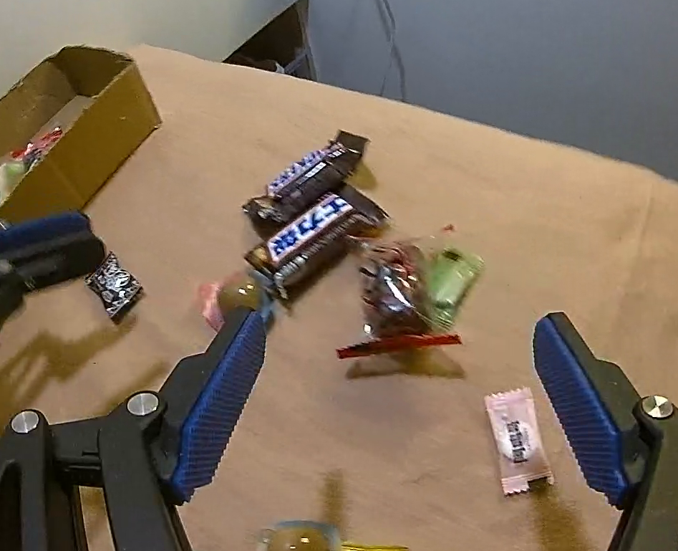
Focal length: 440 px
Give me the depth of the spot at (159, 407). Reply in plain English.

Along the camera's viewing axis, the spot at (159, 407) is 8.1cm out.

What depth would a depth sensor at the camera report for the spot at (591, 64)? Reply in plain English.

The distance from the camera to the spot at (591, 64) comes out to 52.5cm.

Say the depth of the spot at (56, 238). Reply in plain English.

The scene depth at the spot at (56, 238) is 18.3cm.

